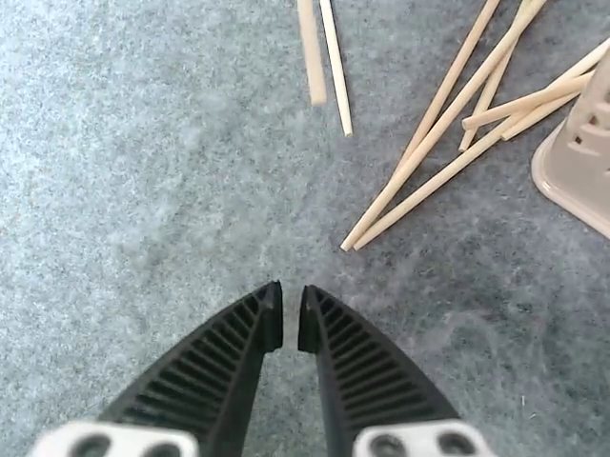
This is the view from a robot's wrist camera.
> Depth to pixel x=350, y=412, please.
Looks like 86 millimeters.
> Kindly provide the distance between pixel x=350, y=412 and pixel x=147, y=193.
About 221 millimeters apart.
> Is pixel x=477, y=87 nearer the camera than pixel x=147, y=193 is? True or false?
true
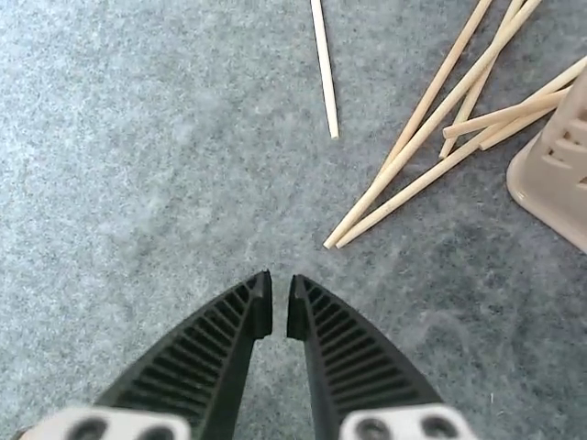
> Depth to pixel x=26, y=247, please.
Looks like 275 millimeters.
> Kindly provide the distance between pixel x=404, y=332 and pixel x=544, y=155.
About 101 millimeters apart.
> Is pixel x=169, y=46 nearer the camera than pixel x=387, y=264 is? True or false?
false
